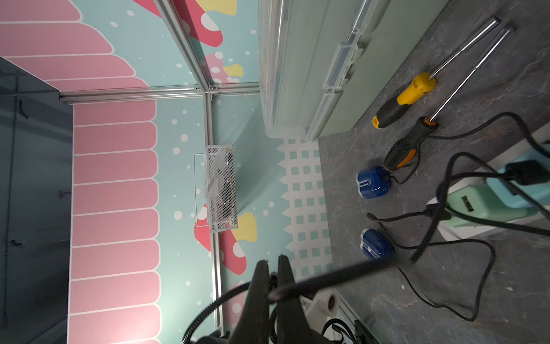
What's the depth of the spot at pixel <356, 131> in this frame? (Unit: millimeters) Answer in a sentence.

From where the picture was taken, the spot at pixel <356, 131> is about 463 millimeters away.

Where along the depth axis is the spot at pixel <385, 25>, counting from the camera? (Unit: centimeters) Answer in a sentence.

The spot at pixel <385, 25> appears at a camera distance of 24.0 centimeters.

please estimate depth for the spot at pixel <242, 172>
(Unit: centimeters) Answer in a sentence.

From the viewpoint of this photo, the spot at pixel <242, 172> is 76.8 centimeters away.

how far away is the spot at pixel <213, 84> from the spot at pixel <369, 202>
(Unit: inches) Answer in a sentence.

The spot at pixel <213, 84> lies at a distance from the spot at pixel <369, 202> of about 26.7 inches.

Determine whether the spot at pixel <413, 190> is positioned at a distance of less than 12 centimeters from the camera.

nope

